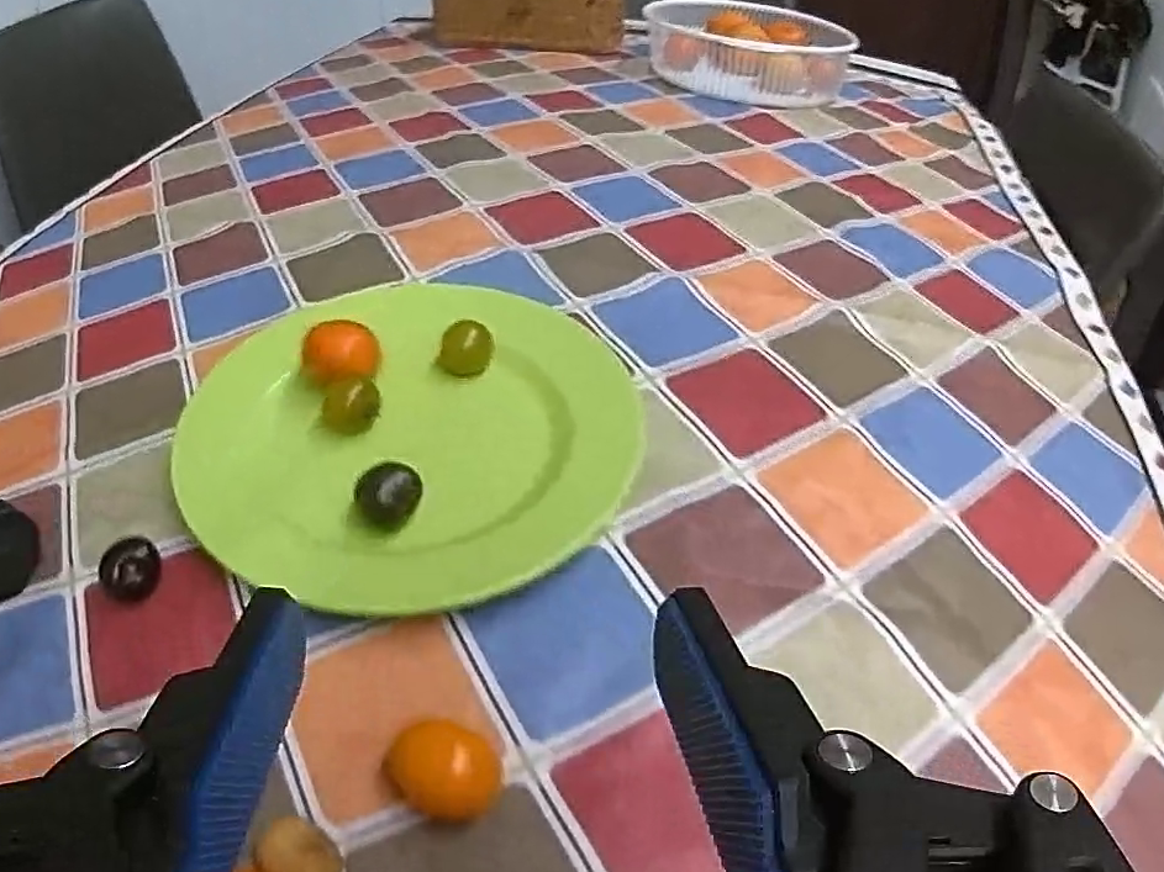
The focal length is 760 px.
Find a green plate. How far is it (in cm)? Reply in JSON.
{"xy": [568, 411], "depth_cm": 36.0}
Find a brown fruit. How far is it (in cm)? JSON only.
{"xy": [296, 855], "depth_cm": 19.4}
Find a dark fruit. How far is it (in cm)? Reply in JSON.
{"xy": [130, 571], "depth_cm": 28.5}
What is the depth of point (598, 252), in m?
0.500
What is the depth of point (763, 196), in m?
0.567
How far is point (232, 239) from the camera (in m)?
0.543
